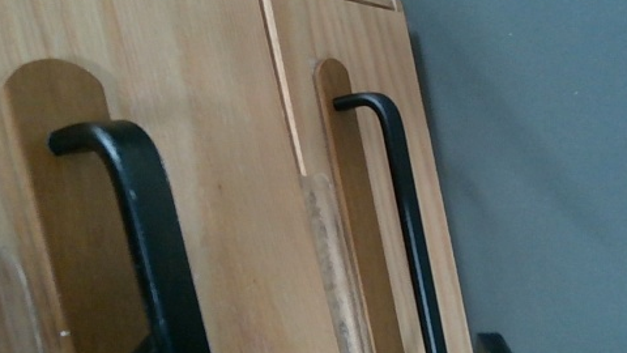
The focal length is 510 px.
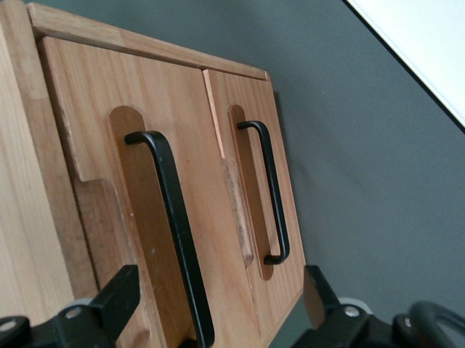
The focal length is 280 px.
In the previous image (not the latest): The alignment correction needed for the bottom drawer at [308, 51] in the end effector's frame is 14 millimeters left and 100 millimeters up.
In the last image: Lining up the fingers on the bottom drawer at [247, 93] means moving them 23 millimeters right and 128 millimeters up.
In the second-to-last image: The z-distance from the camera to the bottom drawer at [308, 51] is 260 millimeters.
